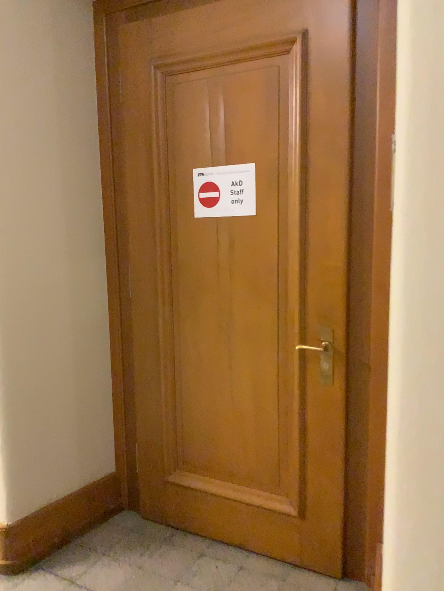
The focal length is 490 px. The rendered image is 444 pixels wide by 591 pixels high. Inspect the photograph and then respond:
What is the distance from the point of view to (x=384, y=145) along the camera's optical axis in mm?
1796

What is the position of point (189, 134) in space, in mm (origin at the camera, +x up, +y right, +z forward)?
(676, -137, 2135)

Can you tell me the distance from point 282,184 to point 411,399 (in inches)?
39.7

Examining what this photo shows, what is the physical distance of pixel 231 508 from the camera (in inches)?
89.3

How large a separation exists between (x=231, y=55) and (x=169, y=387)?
1494 millimetres

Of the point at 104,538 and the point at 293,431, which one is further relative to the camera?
the point at 104,538

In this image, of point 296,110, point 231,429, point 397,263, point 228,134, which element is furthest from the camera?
point 231,429

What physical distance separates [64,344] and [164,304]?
19.8 inches

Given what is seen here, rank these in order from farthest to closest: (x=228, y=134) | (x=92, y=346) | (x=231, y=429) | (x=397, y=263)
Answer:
(x=92, y=346), (x=231, y=429), (x=228, y=134), (x=397, y=263)

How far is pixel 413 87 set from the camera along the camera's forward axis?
1.20 meters

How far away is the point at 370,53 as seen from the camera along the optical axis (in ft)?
5.78

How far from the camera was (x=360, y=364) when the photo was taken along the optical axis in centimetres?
194

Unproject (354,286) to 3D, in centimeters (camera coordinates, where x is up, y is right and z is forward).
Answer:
(1, 52, 190)

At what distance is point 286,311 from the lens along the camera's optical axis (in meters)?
2.00

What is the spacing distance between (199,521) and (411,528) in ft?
4.27

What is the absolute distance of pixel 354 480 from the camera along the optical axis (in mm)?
2008

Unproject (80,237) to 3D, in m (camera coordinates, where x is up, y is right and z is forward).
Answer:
(0.25, -0.67, 2.35)

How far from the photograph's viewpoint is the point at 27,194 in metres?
2.09

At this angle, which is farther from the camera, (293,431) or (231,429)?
(231,429)

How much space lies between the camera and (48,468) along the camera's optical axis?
229 centimetres

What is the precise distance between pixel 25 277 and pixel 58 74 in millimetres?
919

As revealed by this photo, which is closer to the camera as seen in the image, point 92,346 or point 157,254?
point 157,254

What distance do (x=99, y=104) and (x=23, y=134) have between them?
1.44ft
